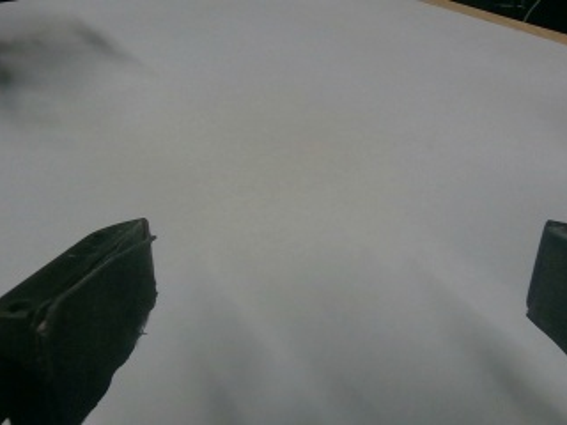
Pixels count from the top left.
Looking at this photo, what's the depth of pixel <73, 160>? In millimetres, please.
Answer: 239 mm
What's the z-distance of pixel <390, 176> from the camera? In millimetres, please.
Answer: 223 mm
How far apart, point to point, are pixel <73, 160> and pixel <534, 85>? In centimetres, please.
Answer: 34.5 cm
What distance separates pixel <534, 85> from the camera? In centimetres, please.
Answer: 30.2 cm
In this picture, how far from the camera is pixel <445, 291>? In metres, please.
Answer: 0.167 m
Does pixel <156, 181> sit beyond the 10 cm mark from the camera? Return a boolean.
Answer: true
